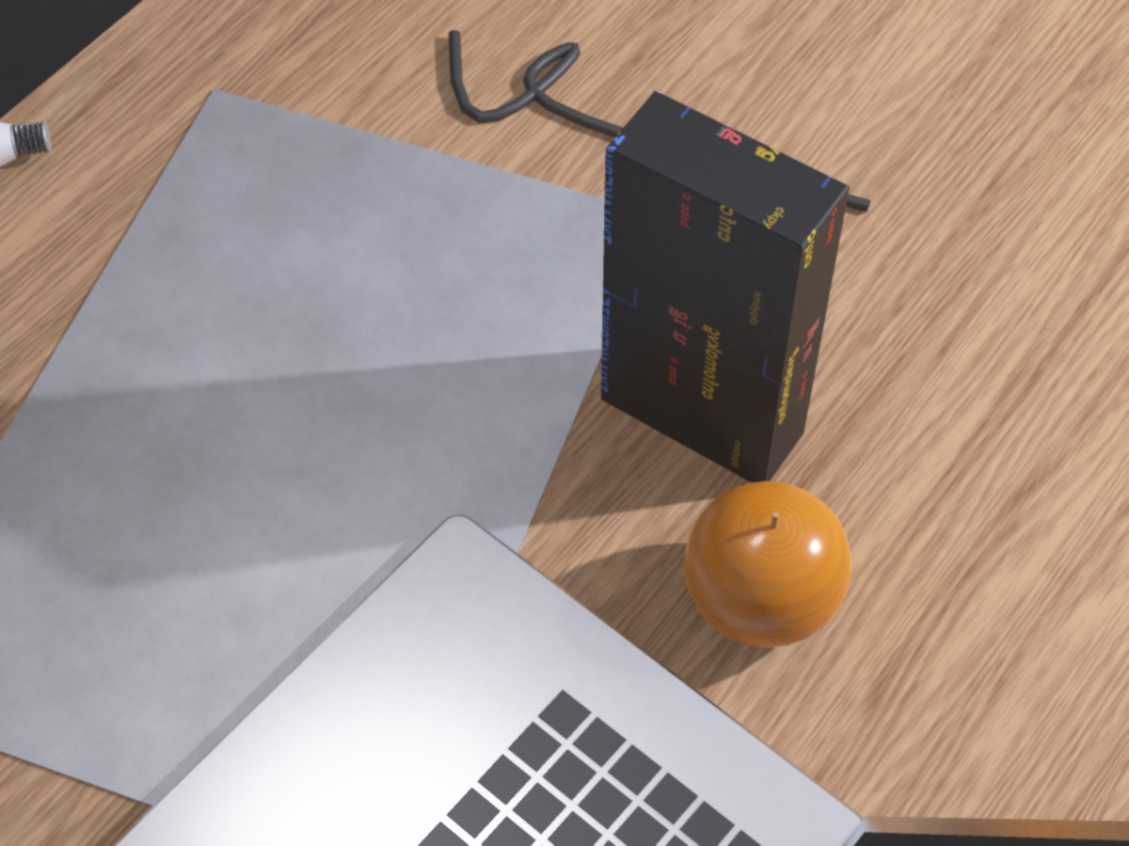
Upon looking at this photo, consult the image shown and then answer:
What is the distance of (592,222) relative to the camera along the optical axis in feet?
3.192

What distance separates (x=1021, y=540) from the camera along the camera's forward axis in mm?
878

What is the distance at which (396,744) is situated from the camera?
0.813 metres

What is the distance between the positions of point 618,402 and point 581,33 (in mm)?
239

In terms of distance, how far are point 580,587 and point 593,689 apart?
5.7 centimetres

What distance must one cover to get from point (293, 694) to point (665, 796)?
162 mm

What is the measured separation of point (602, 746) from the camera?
0.811 metres

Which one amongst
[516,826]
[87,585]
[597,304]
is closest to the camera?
[516,826]

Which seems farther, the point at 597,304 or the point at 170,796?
the point at 597,304

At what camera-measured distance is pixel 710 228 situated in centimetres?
76.4

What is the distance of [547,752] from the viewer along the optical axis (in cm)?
80.9

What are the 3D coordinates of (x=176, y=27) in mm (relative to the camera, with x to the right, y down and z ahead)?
(-207, -211, 1046)

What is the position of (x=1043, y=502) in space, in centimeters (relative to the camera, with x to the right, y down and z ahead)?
(21.7, 3.6, 88.8)

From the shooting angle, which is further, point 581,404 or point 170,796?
point 581,404

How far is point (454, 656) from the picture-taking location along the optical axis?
0.834 m

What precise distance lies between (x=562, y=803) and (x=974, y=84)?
455mm

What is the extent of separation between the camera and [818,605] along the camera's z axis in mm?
809
